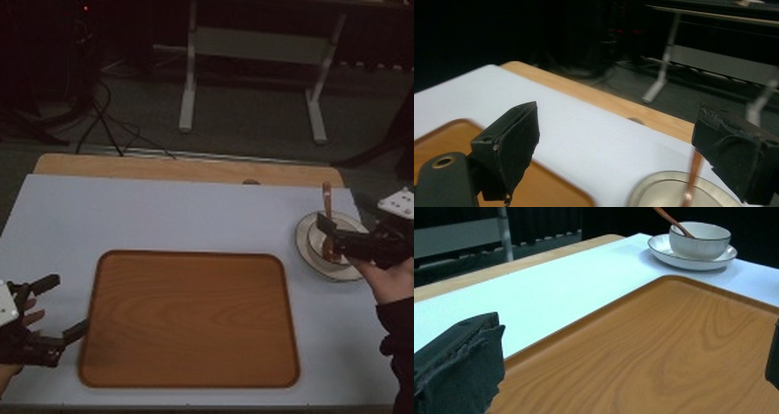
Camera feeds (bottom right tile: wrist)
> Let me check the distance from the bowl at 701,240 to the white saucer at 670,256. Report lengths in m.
Approximately 0.063 m.
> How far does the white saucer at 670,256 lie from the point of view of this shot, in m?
I'd estimate 0.525 m.
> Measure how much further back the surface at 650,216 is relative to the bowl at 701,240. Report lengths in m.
Around 0.563 m deeper.
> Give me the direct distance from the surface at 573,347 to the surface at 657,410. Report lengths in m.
Roughly 0.121 m in a straight line.
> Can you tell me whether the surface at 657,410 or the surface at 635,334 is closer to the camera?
The nearer one is the surface at 657,410.
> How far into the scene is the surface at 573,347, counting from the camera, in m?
Estimated at 0.322 m.
